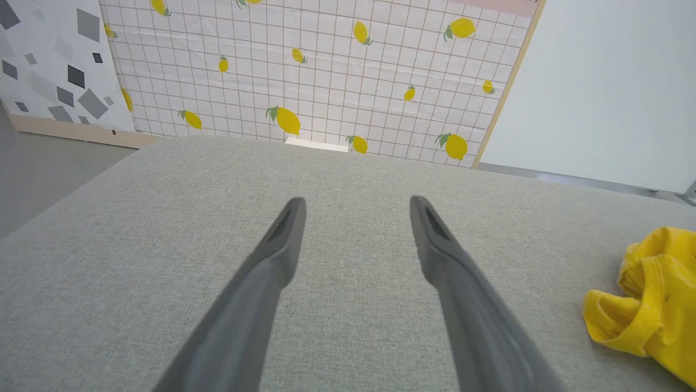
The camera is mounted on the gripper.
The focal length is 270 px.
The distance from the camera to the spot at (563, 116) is 100.8 centimeters.
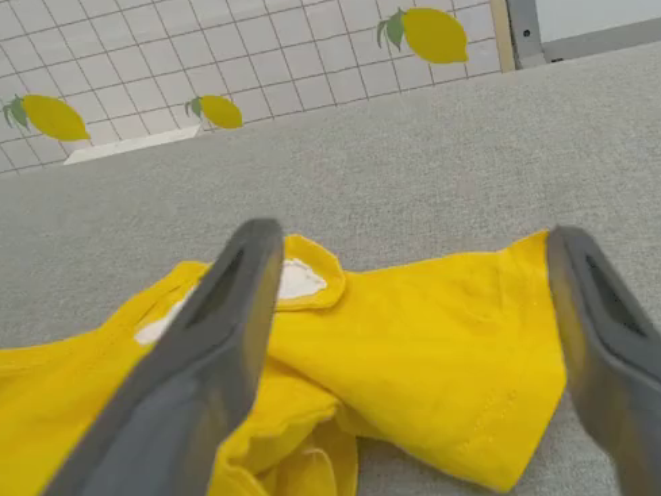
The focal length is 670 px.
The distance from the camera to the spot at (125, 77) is 96.4 centimeters.
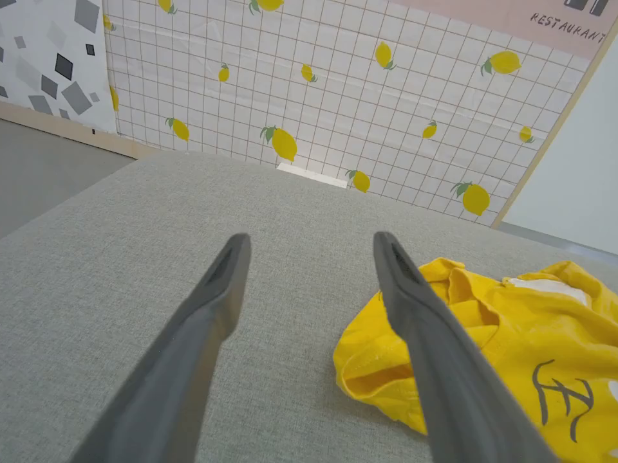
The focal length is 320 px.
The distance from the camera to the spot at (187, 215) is 33.6 centimeters.
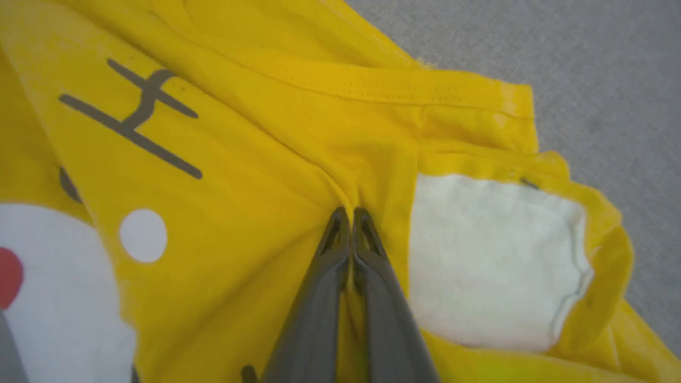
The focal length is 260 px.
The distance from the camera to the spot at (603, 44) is 11.9 centimeters.
